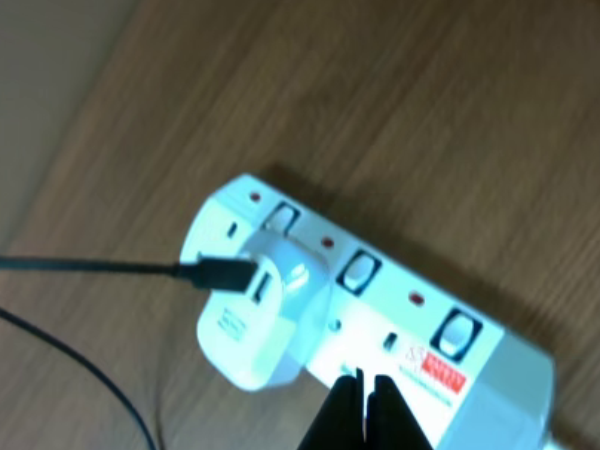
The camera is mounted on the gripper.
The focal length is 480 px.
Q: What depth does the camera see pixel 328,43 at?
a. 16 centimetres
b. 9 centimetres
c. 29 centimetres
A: c
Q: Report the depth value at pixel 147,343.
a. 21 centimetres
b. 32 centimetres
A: b
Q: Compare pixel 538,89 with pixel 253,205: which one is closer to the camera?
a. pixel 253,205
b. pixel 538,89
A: b
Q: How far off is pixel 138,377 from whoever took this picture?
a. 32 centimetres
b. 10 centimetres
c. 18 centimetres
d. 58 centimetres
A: a
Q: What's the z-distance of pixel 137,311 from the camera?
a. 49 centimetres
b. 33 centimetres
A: b
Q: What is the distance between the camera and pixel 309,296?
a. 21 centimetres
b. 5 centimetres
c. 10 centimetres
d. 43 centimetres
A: a
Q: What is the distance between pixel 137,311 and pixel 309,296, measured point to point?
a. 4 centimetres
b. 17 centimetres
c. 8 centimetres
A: b
